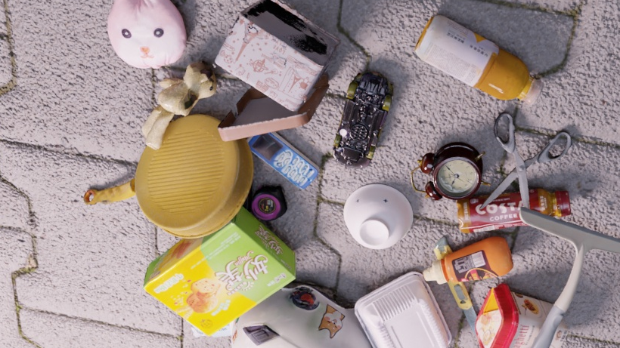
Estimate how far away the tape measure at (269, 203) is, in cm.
116.5
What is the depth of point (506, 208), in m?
1.076
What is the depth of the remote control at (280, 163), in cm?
112.8
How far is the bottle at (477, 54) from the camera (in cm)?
99.3
